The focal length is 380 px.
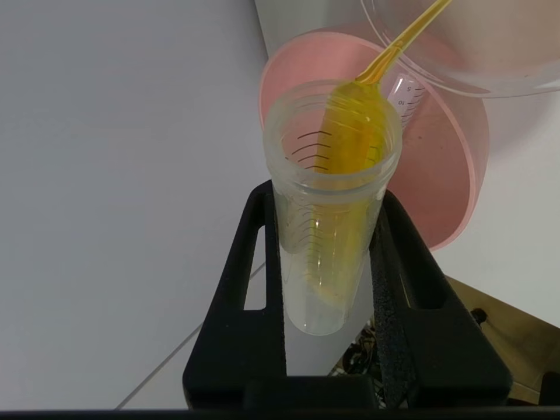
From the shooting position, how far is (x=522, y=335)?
1550mm

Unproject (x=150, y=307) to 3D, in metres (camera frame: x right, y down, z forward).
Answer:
(-0.112, 0.085, 0.332)

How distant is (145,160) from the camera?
281mm

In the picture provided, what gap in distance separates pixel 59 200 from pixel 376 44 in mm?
215

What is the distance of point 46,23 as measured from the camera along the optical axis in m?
0.209

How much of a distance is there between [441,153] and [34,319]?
30.2 cm

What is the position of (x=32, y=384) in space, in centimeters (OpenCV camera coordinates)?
(-18.0, 12.7, 27.8)

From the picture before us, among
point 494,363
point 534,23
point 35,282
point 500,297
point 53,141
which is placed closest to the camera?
point 494,363

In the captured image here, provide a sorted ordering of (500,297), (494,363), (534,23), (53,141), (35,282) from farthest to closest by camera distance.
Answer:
(500,297), (35,282), (53,141), (534,23), (494,363)

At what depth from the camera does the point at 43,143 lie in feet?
0.754

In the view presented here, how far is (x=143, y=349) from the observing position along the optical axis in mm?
341

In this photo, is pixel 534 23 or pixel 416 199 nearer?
pixel 534 23

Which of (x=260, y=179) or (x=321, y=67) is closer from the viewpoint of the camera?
(x=321, y=67)

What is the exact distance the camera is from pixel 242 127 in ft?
1.109

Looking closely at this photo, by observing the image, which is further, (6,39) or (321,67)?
(321,67)

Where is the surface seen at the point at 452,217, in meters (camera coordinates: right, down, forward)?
(0.100, 0.004, 0.215)

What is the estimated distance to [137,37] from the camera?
247 mm

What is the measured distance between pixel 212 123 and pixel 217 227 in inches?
3.89

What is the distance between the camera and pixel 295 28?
0.289m

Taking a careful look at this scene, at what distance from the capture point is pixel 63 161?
0.792 feet

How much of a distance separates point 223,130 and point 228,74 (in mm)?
47

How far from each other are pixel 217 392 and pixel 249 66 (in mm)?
297

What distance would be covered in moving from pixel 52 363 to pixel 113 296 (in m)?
0.062
